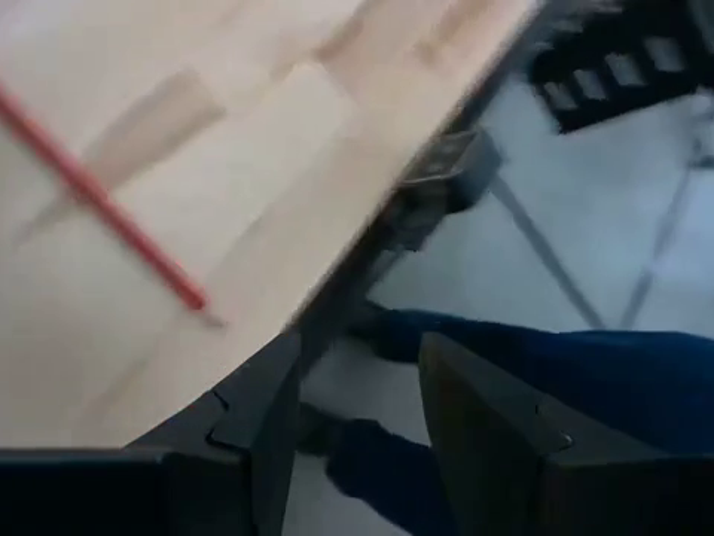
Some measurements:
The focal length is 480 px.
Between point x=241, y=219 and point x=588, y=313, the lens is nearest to point x=241, y=219.
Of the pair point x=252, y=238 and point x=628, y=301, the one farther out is point x=628, y=301.
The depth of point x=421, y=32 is 34.0 cm.
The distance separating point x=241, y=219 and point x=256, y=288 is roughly 3.8 cm.
